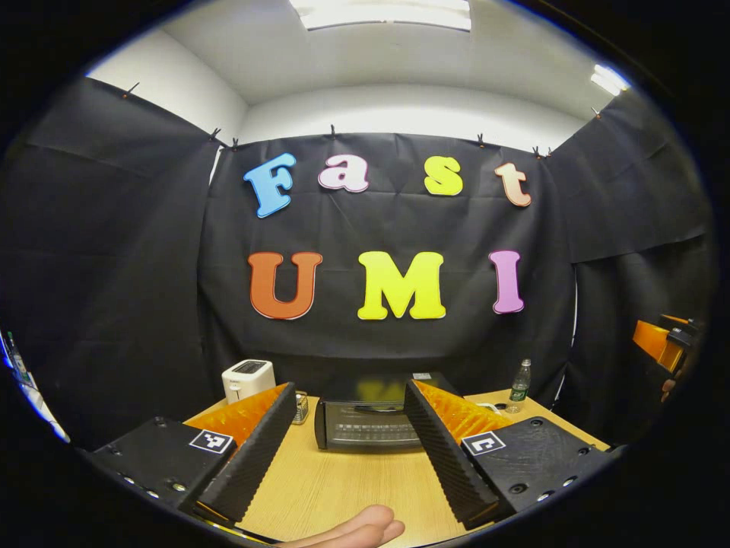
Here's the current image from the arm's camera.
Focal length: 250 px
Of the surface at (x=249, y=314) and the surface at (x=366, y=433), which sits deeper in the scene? The surface at (x=249, y=314).
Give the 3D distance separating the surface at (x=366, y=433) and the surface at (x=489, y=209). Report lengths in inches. Approximately 39 inches.
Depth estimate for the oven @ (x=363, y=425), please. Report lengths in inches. Approximately 17 inches.
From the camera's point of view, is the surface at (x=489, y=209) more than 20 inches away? Yes.
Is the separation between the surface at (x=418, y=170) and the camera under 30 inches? No.
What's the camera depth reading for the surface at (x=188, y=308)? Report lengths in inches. Approximately 30 inches.
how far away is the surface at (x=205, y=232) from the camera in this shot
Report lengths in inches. Approximately 33 inches.
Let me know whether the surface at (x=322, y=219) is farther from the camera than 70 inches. No.
